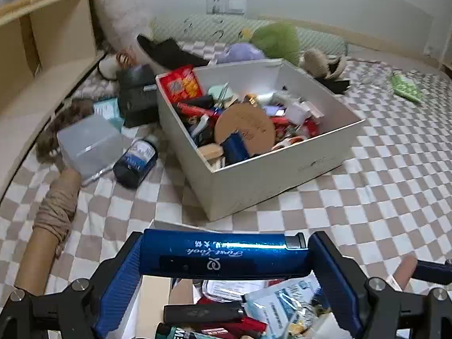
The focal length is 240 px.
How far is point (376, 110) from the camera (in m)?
0.619
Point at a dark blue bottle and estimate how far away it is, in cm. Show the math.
Location: (136, 161)
Endpoints: (119, 184), (153, 144)
Size in the image = sqrt((153 - 119)**2 + (184 - 144)**2) = 52 px
Real size ~ 8.4 cm
Depth = focal length * real size / size in the image = 240 * 8.4 / 52 = 38.8 cm
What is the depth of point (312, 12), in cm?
89.7
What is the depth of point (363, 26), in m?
0.925
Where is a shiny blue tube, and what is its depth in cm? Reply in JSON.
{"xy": [225, 253], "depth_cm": 10.2}
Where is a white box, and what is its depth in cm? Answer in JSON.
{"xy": [292, 169], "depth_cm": 35.7}
